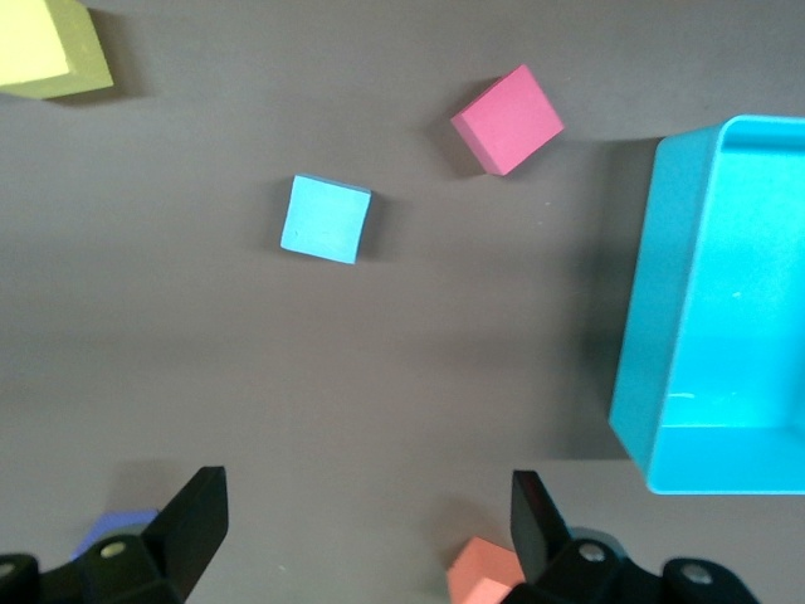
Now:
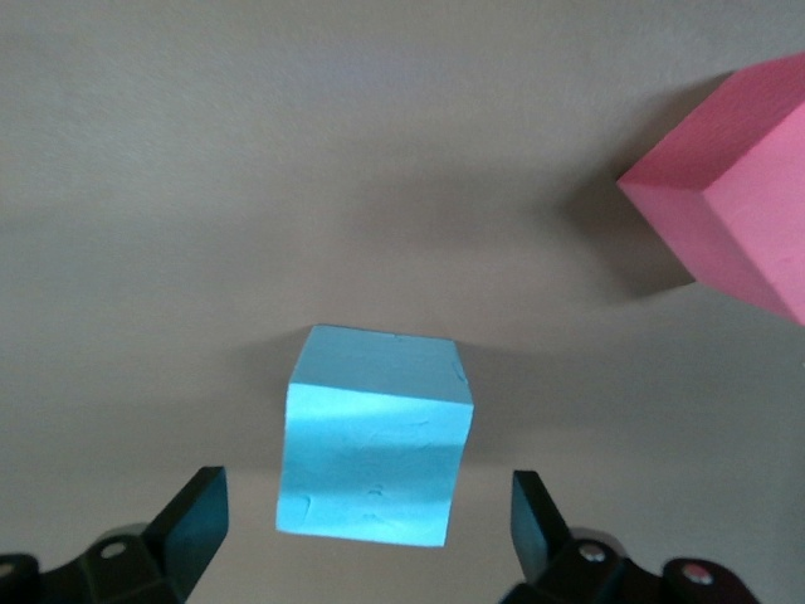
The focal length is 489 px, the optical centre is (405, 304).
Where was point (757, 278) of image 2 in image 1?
[487, 155]
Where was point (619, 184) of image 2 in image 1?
[451, 120]
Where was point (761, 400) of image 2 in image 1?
[520, 240]
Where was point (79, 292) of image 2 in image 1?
[191, 145]
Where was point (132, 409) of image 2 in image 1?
[207, 210]
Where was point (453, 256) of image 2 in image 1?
[373, 147]
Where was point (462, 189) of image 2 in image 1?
[379, 115]
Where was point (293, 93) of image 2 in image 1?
[307, 62]
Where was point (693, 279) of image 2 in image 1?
[485, 170]
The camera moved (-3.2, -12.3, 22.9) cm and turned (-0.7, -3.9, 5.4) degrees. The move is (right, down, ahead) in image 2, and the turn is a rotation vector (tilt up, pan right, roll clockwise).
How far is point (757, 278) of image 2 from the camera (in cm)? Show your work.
Match in image 1: (487, 155)
Lens distortion: small
With the camera's turn undone = (487, 155) rotated by (0.7, 3.9, -5.4) degrees = (507, 138)
Parallax in x = 507 - 757 = -250 px
Pixels from centre = 507 - 405 = 102 px
Depth = (focal length * move right - pixels from centre * move ahead) / parallax = (489 * (-3.2) - 102 * 22.9) / (-250) = (-1564.8 - 2335.8) / (-250) = -3900.6 / (-250) = 15.6 cm
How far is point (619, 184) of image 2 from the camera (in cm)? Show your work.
Match in image 1: (451, 120)
Lens distortion: small
With the camera's turn undone = (451, 120) rotated by (0.7, 3.9, -5.4) degrees = (467, 107)
Parallax in x = 467 - 619 = -152 px
Pixels from centre = 467 - 405 = 62 px
Depth = (focal length * move right - pixels from centre * move ahead) / parallax = (489 * (-3.2) - 62 * 22.9) / (-152) = (-1564.8 - 1419.8) / (-152) = -2984.6 / (-152) = 19.6 cm
